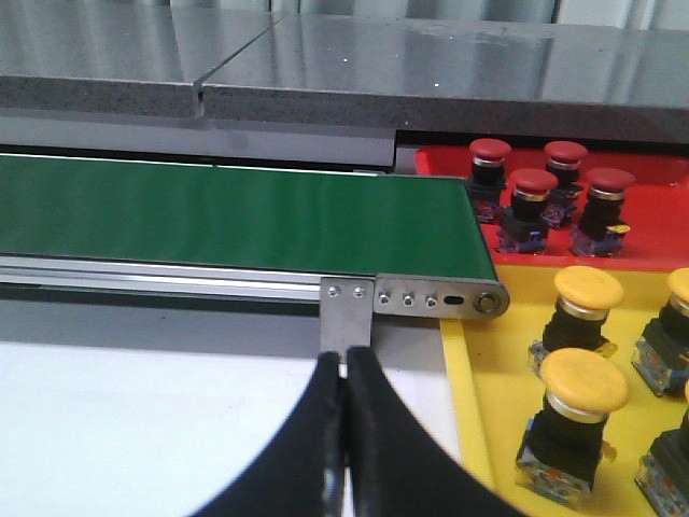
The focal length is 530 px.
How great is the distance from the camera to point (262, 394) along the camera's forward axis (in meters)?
0.327

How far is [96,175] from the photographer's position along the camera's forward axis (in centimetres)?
43.0

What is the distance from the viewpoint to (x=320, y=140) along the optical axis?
0.624 m

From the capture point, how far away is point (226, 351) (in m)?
0.359

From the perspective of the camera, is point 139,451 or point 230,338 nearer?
point 139,451

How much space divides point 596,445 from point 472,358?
0.109 m

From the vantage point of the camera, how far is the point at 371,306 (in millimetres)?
327

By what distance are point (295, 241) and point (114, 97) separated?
37.0 centimetres

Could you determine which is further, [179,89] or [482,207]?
[179,89]

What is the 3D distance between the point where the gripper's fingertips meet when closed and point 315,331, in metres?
0.265

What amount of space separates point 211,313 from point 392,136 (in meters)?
0.323

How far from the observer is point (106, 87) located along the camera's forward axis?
1.939 ft

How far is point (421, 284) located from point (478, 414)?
78 mm

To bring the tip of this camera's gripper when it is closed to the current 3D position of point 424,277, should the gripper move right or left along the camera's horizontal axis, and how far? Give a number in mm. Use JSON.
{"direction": "right", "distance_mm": 47}

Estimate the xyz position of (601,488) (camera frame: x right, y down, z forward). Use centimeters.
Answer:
(13.7, 12.7, 28.1)

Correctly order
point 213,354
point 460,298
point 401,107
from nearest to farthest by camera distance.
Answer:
point 460,298 < point 213,354 < point 401,107

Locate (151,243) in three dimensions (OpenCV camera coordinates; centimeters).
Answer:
(-12.2, -0.1, 34.1)

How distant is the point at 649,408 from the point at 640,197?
32.8 centimetres

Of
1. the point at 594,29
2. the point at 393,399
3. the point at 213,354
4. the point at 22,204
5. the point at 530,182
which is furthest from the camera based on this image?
the point at 594,29

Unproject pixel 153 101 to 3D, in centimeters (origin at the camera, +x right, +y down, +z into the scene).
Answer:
(-20.9, -16.1, 59.6)

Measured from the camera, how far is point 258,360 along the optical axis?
353mm

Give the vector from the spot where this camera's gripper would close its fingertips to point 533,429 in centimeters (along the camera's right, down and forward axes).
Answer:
(9.5, 6.1, 15.5)

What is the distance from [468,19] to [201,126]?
0.722 meters

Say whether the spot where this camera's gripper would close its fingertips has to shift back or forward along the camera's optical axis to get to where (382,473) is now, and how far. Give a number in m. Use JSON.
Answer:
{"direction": "back", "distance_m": 0.048}

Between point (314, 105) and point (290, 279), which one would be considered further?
point (314, 105)

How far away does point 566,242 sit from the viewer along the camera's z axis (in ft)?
1.610

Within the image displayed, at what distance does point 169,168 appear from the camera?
445 mm
